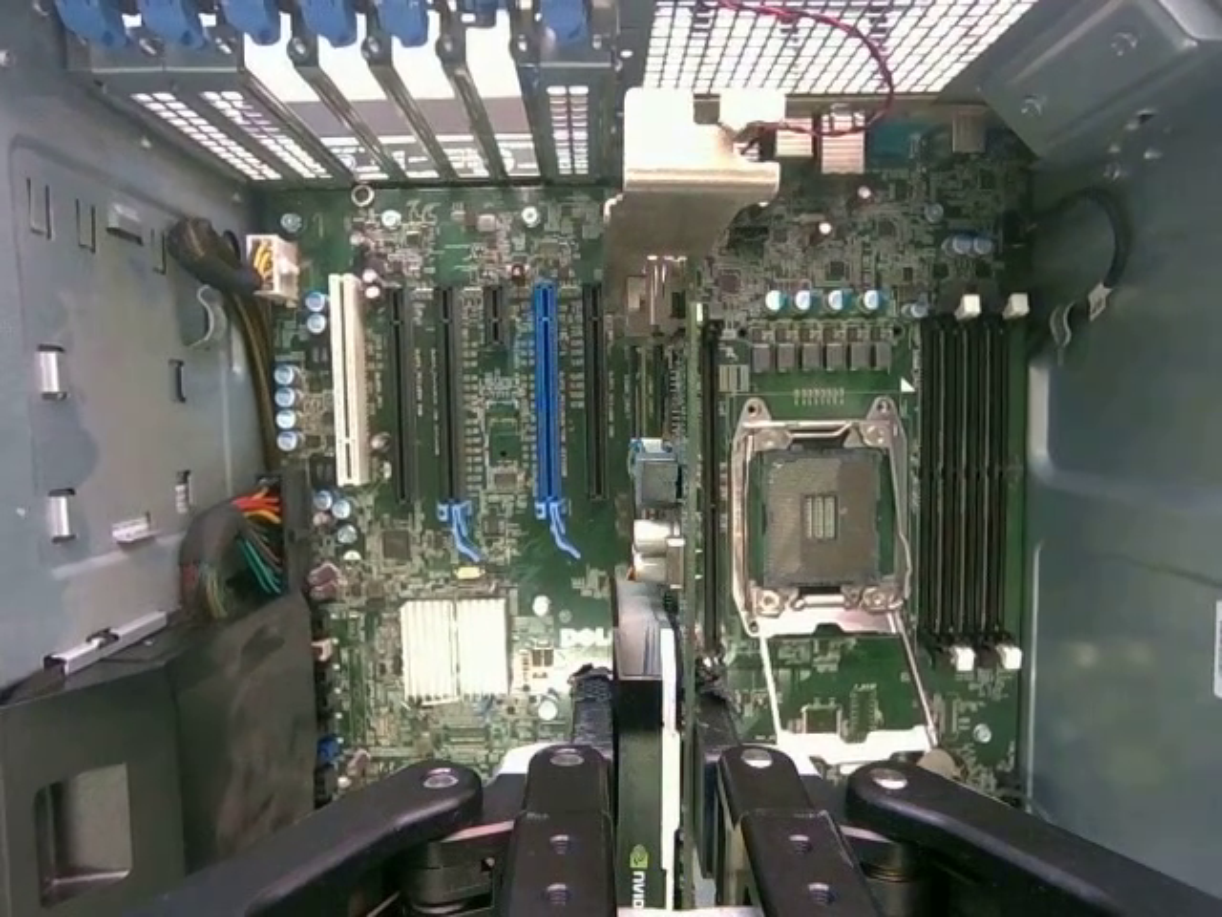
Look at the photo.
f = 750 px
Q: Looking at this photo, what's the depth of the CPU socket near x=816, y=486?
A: ~13 in
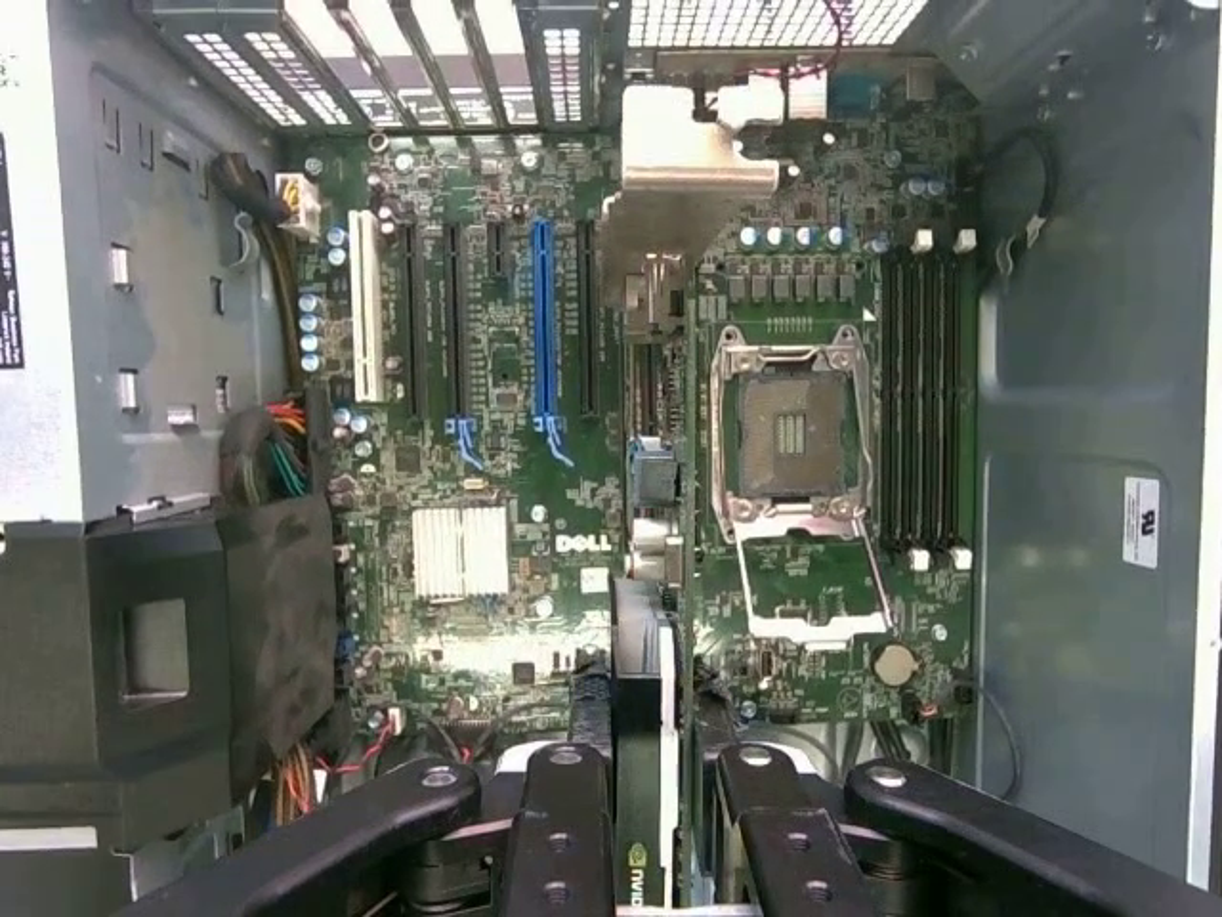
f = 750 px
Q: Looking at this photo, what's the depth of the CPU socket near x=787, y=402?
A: ~14 in
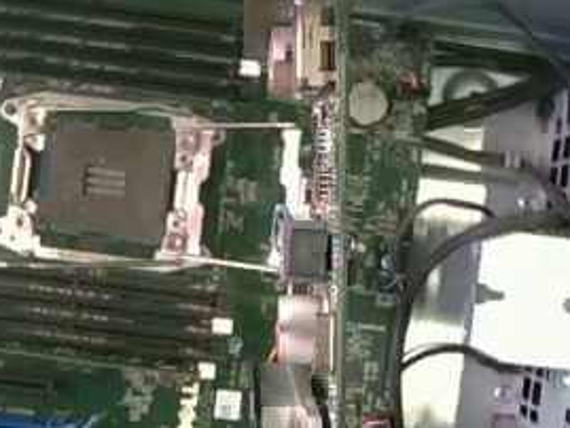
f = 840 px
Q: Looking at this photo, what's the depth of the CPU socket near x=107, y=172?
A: ~15 in
